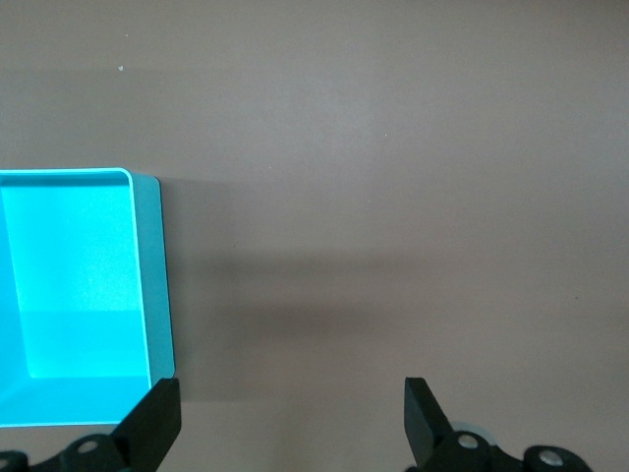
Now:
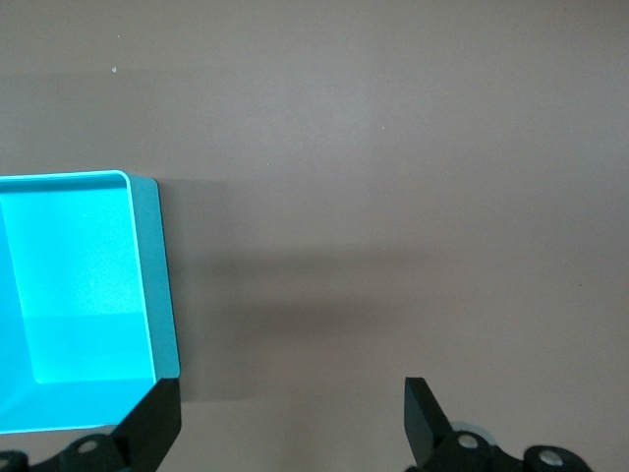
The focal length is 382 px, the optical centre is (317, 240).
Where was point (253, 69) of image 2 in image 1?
[258, 72]
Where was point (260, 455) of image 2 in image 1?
[253, 457]
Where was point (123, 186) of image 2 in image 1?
[125, 183]
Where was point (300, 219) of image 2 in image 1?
[300, 223]
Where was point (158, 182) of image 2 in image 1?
[160, 181]
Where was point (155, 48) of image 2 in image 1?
[162, 48]
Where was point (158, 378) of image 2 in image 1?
[156, 377]
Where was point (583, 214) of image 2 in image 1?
[581, 227]
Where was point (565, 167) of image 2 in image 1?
[565, 180]
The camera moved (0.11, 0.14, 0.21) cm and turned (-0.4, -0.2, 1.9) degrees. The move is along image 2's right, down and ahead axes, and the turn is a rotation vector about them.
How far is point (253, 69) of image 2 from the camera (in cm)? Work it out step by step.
Same point in image 1: (258, 72)
Lens distortion: small
Corrected for the turn = (258, 72) rotated by (0.4, 0.2, -1.9) degrees = (254, 71)
Shift in y = 71 - 69 = 2 px, too small to triangulate
Depth ~ 50.5 cm
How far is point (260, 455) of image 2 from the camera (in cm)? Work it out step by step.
Same point in image 1: (253, 457)
Lens distortion: small
Corrected for the turn = (253, 457) rotated by (0.4, 0.2, -1.9) degrees = (262, 455)
Shift in x = 262 - 260 = 2 px, too small to triangulate
Depth ~ 60.7 cm
